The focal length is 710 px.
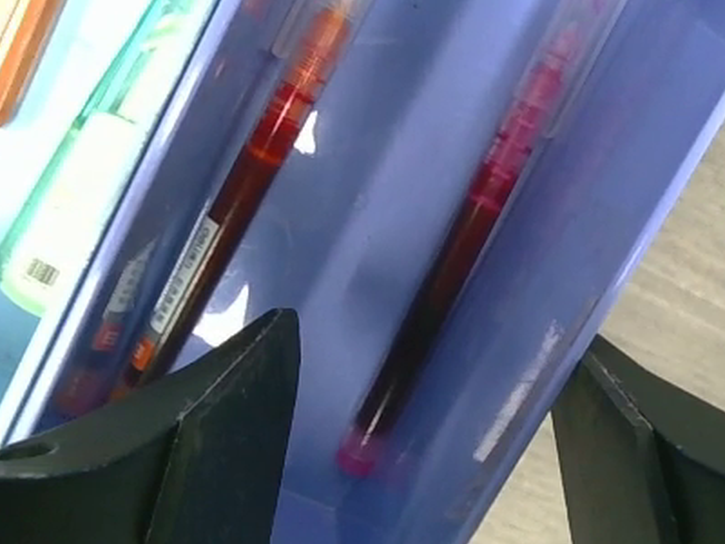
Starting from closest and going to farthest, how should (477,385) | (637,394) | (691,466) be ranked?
1. (691,466)
2. (637,394)
3. (477,385)

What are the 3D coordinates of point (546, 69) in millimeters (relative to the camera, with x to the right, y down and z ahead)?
(45, -49, 168)

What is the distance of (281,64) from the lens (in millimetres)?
163

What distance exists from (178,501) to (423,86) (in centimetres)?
11.8

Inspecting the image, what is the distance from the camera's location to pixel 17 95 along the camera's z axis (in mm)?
166

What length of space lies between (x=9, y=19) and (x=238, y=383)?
100 mm

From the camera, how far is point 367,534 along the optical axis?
16.7cm

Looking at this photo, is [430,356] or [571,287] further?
[430,356]

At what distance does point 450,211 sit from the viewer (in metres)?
0.177

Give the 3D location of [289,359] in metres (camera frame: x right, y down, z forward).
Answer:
(-0.014, 0.017, 0.143)

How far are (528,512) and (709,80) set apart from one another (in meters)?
0.136

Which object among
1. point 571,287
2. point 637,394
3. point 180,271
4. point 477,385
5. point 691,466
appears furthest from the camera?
point 180,271

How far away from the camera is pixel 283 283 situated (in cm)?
18.1

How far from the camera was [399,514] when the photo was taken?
15.4 centimetres

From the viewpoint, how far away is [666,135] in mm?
113

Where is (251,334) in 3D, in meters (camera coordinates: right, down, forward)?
(-0.020, 0.011, 0.130)

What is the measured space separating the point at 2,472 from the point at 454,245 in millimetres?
124

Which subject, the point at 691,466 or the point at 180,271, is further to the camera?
the point at 180,271

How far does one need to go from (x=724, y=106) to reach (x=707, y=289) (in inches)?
3.86

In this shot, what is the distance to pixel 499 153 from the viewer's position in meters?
0.172

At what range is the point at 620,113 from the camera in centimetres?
13.7

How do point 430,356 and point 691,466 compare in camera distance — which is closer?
point 691,466
